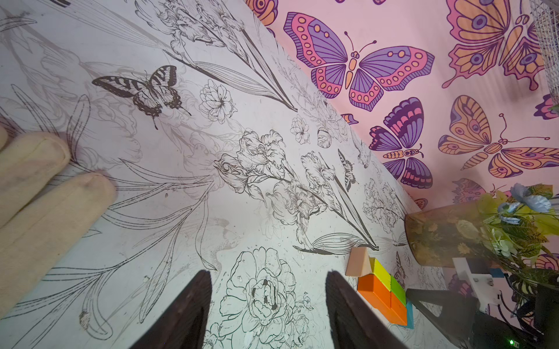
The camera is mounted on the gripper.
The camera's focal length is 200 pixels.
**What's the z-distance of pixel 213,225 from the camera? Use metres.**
0.220 meters.

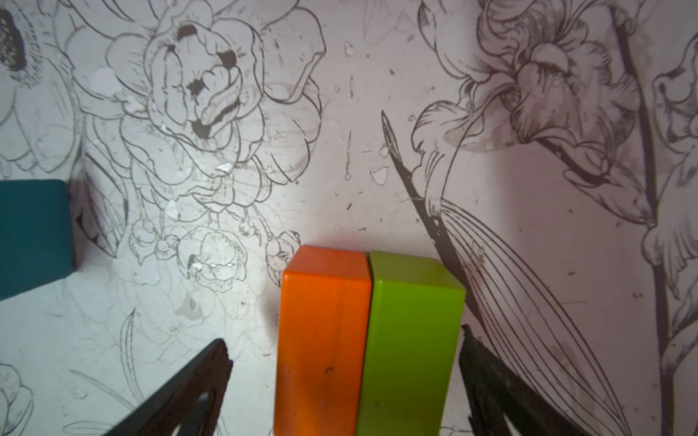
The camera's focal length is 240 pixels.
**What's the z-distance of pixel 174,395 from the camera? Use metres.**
0.068 meters.

